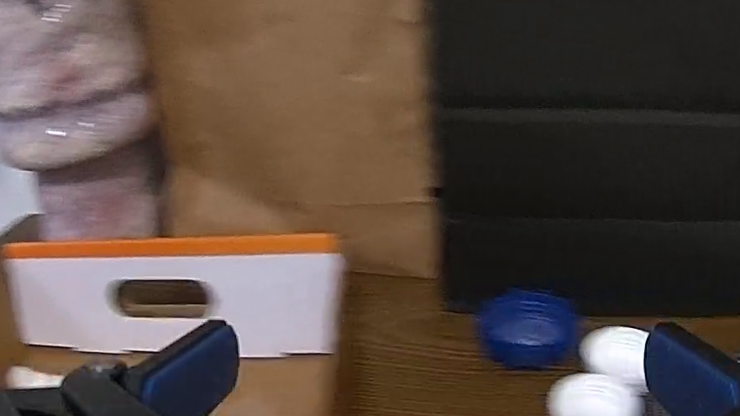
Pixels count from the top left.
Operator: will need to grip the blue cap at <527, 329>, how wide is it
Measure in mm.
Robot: About 55 mm, judging by the image.
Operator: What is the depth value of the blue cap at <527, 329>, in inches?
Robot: Depth: 13.3 in.
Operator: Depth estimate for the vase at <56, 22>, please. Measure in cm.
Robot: That's 34.9 cm.
